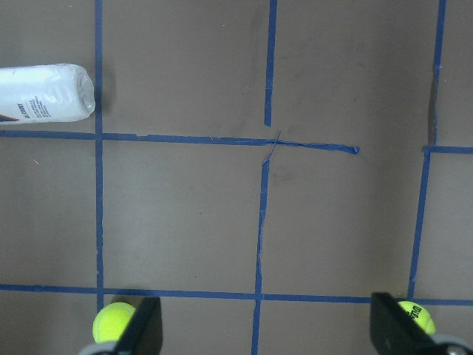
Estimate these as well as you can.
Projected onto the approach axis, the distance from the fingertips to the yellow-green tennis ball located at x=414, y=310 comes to 32.8 cm.
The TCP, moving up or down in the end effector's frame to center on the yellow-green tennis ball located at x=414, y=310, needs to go 17.0 cm down.
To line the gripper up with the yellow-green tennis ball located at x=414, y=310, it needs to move 24.5 cm right.
